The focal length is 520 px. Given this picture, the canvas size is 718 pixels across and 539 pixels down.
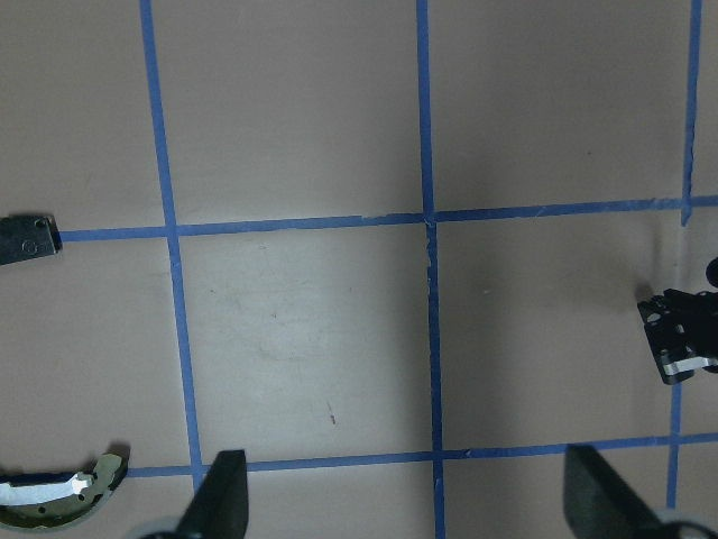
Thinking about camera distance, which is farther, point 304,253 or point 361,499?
point 361,499

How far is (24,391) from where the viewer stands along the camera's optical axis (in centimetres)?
50.4

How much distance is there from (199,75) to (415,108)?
19.5 centimetres

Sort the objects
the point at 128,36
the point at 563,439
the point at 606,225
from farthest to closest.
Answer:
the point at 563,439, the point at 606,225, the point at 128,36

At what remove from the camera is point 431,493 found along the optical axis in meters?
0.532

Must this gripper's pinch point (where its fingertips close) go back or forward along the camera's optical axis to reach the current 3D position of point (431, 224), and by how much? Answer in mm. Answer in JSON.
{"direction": "forward", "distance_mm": 326}

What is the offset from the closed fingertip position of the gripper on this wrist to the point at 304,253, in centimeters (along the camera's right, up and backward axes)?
(-6.8, 7.3, -32.8)

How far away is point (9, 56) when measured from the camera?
0.453m

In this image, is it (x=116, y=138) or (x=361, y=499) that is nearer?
(x=116, y=138)

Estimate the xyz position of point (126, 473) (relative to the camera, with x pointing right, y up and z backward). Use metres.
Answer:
(-0.240, -0.206, -0.522)

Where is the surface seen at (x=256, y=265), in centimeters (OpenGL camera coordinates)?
(-10.2, 0.3, -48.9)

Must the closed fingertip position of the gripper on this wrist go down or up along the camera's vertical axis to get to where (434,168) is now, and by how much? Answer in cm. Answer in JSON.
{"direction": "up", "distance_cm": 15.0}

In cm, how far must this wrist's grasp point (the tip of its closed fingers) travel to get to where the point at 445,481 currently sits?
40.9

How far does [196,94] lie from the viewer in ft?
1.517

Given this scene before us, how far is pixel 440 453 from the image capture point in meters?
0.525

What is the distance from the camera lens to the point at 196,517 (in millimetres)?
111

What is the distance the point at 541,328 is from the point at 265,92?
341 millimetres

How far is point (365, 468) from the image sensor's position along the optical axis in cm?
52.6

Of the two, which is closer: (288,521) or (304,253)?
(304,253)

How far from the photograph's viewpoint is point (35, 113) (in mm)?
462

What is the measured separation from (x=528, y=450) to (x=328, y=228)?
0.303 m

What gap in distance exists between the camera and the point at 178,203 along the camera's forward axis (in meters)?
0.478

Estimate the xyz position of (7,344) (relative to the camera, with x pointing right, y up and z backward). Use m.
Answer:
(-0.343, -0.073, -0.496)

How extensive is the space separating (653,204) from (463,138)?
0.628 ft

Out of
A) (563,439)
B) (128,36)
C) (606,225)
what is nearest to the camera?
(128,36)

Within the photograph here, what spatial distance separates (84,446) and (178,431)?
0.096 metres

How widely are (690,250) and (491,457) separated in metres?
0.280
